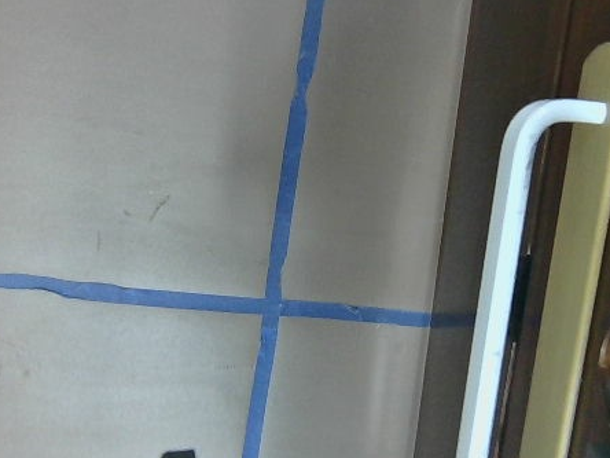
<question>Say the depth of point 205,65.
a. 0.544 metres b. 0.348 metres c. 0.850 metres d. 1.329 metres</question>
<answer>b. 0.348 metres</answer>
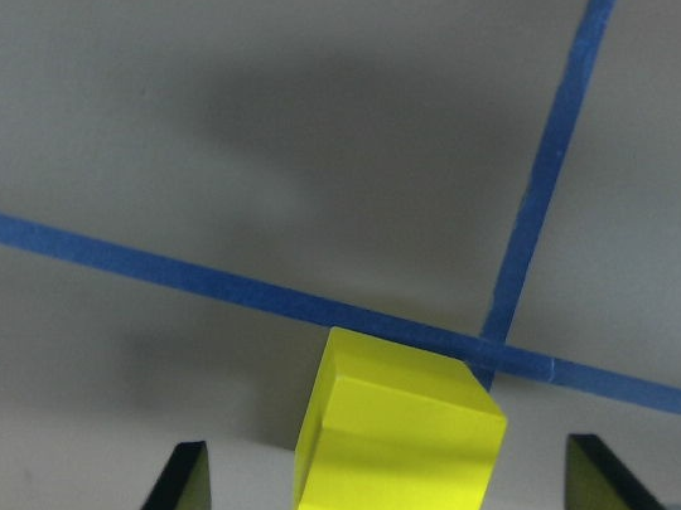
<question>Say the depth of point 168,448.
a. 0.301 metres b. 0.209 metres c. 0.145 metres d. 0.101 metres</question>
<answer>b. 0.209 metres</answer>
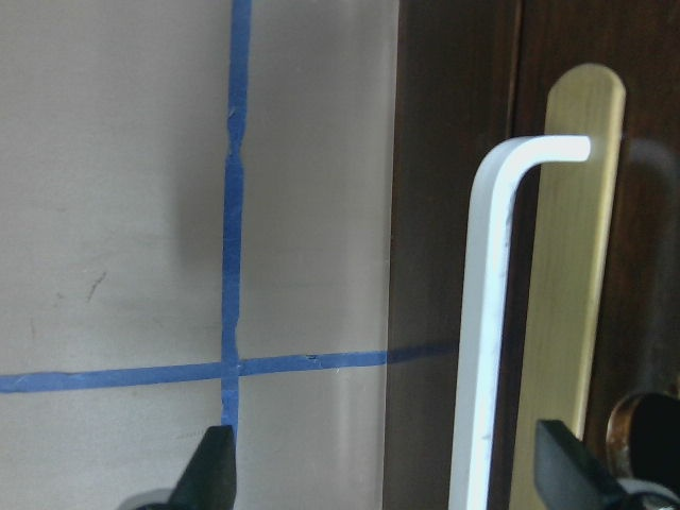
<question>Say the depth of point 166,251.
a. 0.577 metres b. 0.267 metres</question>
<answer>b. 0.267 metres</answer>
